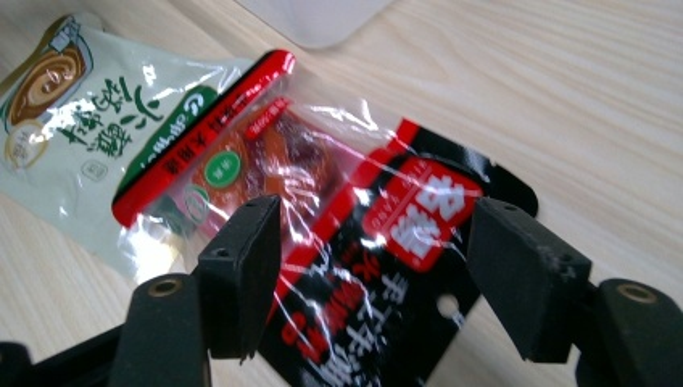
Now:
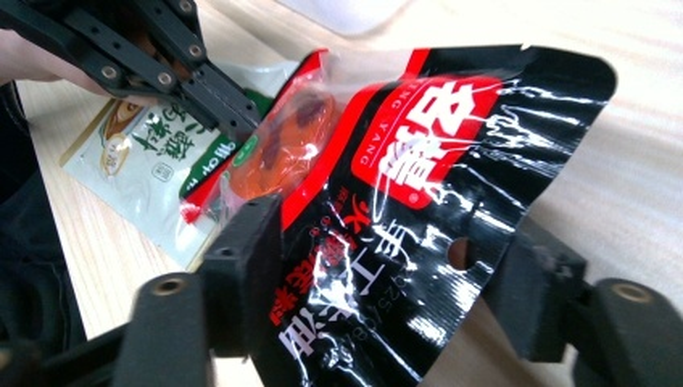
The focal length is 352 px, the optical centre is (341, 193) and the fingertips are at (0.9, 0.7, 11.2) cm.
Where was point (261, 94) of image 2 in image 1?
[213, 92]
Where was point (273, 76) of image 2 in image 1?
[225, 75]
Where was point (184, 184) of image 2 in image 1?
[120, 184]
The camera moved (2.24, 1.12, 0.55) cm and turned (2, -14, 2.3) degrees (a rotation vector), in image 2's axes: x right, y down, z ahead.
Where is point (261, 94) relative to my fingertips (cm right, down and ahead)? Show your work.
Same point in image 1: (213, 92)
Lens distortion: small
Without the rotation = (213, 92) rotated by (-2, 14, -2.3) degrees = (301, 114)
Shift in x = 301 - 261 = 40 px
Pixels from centre = 301 - 341 = -40 px
Depth = (focal length · move right - pixels from centre · move ahead) / shift = (352 · 2.24 - (-40) · 0.55) / 40 = (788.48 - (-22)) / 40 = 810.48 / 40 = 20.3 cm
Right of the camera = (x - centre x) · depth / focal length = (261 - 341) · 20.3 / 352 = -4.6 cm
Down from the camera = (y - centre y) · depth / focal length = (94 - 193) · 20.3 / 352 = -5.7 cm
From the fingertips = (right, down, depth) - fingertips = (-4.6, -5.7, 20.3) - (0.9, 0.7, 11.2) = (-5.5, -6.4, 9.1) cm
Would closing now pinch that exact spot? no
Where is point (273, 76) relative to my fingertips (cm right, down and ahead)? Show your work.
Same point in image 1: (225, 75)
Lens distortion: small
Without the rotation = (225, 75) rotated by (-2, 14, -2.3) degrees = (312, 97)
Shift in x = 312 - 273 = 39 px
Pixels from centre = 312 - 341 = -29 px
Depth = (focal length · move right - pixels from centre · move ahead) / shift = (352 · 2.24 - (-29) · 0.55) / 39 = (788.48 - (-15.95)) / 39 = 804.43 / 39 = 20.6 cm
Right of the camera = (x - centre x) · depth / focal length = (273 - 341) · 20.6 / 352 = -4.0 cm
Down from the camera = (y - centre y) · depth / focal length = (76 - 193) · 20.6 / 352 = -6.8 cm
From the fingertips = (right, down, depth) - fingertips = (-4.0, -6.8, 20.6) - (0.9, 0.7, 11.2) = (-4.9, -7.5, 9.4) cm
Would closing now pinch that exact spot? no
